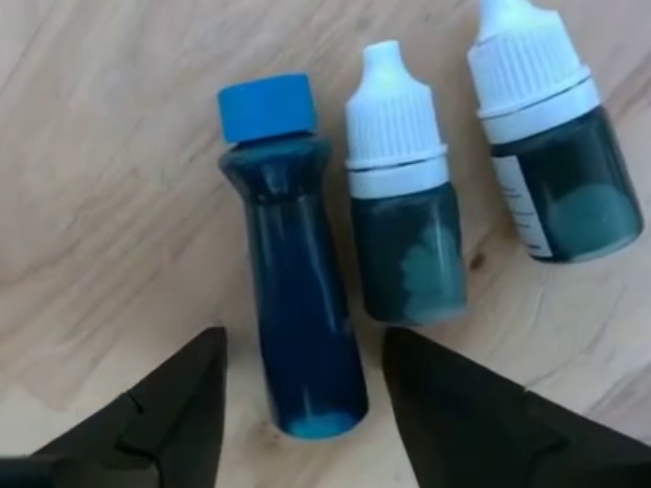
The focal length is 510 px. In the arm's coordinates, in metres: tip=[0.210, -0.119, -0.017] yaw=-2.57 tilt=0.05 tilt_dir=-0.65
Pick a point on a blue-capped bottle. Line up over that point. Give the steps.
Blue-capped bottle: pixel (291, 266)
Spot straight below the gripper: (304, 343)
Offset right in the picture ≈ -0.003 m
Offset up in the picture ≈ 0.022 m
Picture right, in the arm's axes = (cos(yaw), sin(yaw)) = (cos(-2.57), sin(-2.57)) = (-0.841, -0.541)
Picture up, in the arm's axes = (-sin(yaw), cos(yaw)) = (0.541, -0.841)
Move = offset right × picture right + offset up × picture up = -0.003 × (-0.841, -0.541) + 0.022 × (0.541, -0.841) = (0.014, -0.017) m
Target = tip + move = (0.210, -0.119) + (0.014, -0.017) = (0.224, -0.136) m
Length of the move = √(0.014² + (-0.017)²) = 0.022 m
Lined up to begin with (within 0.02 m)? 0.022 ≥ 0.02, so no
